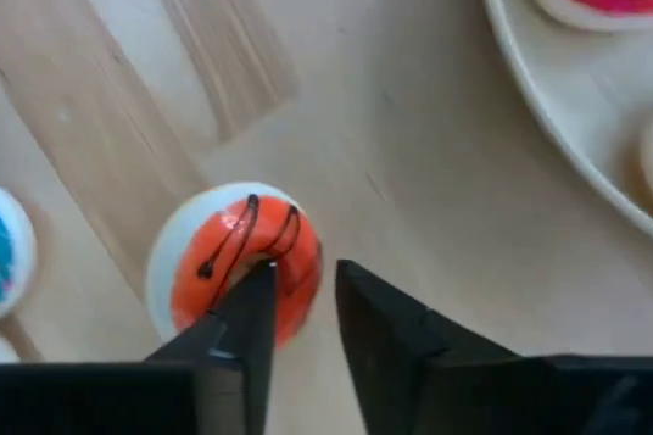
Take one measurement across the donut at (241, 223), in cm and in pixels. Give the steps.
Actual size: about 4.7 cm
Edges: (148, 259), (321, 266)
Size in pixels = sqrt((321 - 148)^2 + (266 - 259)^2) = 173 px
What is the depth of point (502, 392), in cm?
4.1
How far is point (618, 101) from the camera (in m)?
0.106
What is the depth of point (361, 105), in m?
0.119
